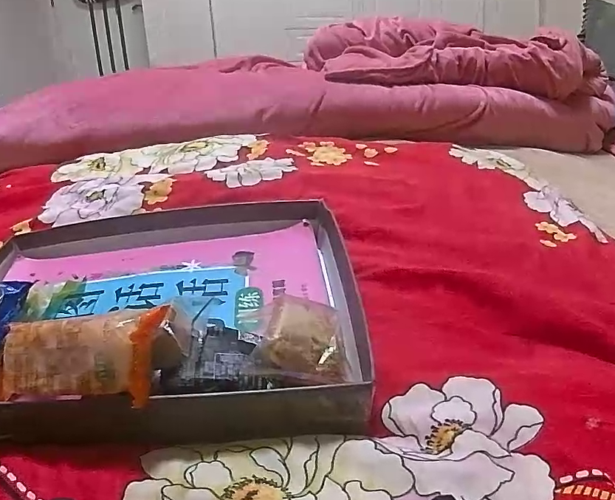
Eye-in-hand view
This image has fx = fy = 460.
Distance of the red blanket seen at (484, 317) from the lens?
306 mm
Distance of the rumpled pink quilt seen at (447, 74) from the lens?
832 mm
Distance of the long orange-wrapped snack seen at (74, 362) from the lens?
191 mm
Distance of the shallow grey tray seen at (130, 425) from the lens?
203 mm
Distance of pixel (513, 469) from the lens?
183 mm
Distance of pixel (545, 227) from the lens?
422 mm
